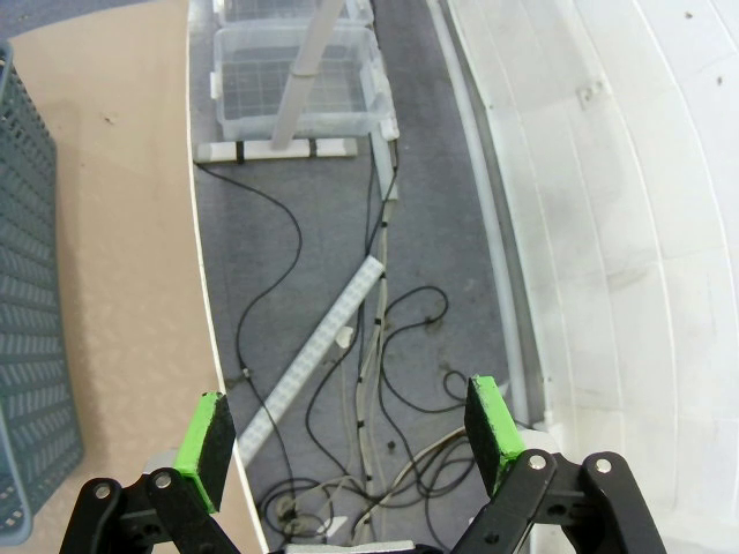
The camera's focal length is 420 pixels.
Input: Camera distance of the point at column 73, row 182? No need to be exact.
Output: 28 centimetres
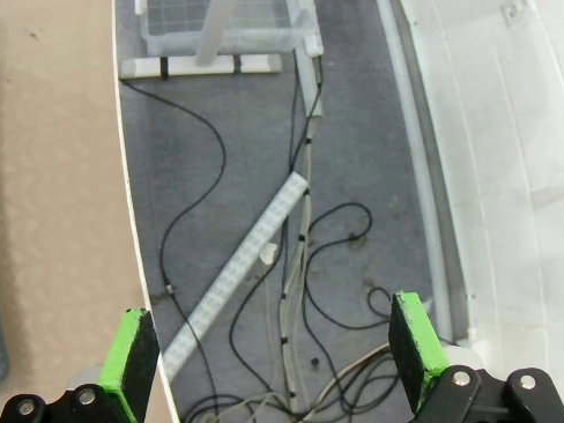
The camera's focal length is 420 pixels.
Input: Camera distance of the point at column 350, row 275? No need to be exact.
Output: 130 centimetres
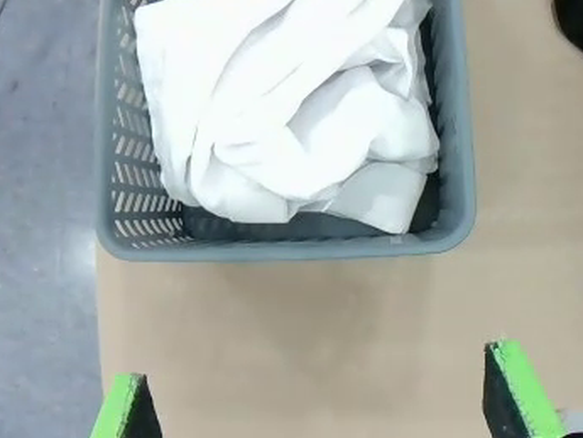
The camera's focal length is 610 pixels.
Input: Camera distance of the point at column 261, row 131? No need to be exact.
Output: 36 centimetres
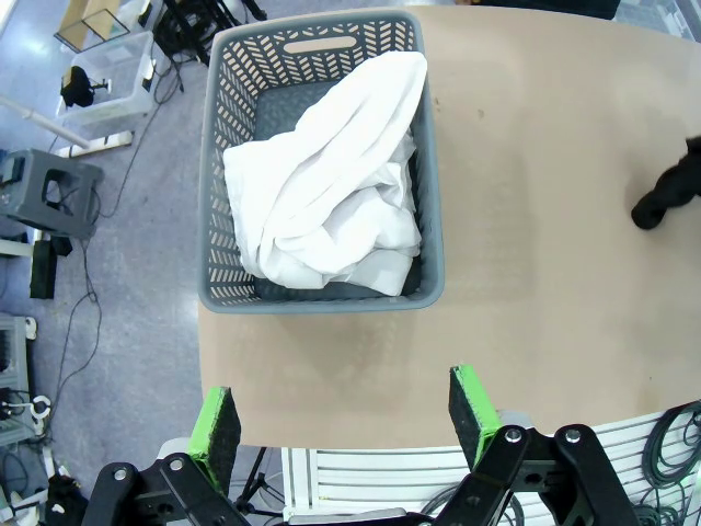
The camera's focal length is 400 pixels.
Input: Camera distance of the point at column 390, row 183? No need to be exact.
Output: 36 centimetres
